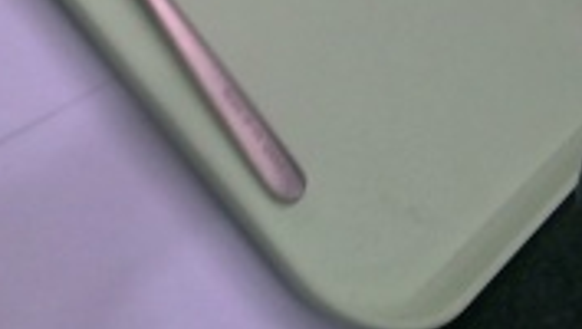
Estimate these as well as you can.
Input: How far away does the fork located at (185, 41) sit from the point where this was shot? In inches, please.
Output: Approximately 8.6 inches.
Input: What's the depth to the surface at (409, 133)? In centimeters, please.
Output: Approximately 24.0 centimeters.
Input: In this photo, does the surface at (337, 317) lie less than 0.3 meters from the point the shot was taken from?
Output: Yep.
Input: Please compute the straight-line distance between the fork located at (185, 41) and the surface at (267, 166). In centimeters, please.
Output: Approximately 4.7 centimeters.
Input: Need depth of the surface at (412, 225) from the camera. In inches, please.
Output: Approximately 8.8 inches.
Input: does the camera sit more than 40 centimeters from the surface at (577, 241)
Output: Nope.
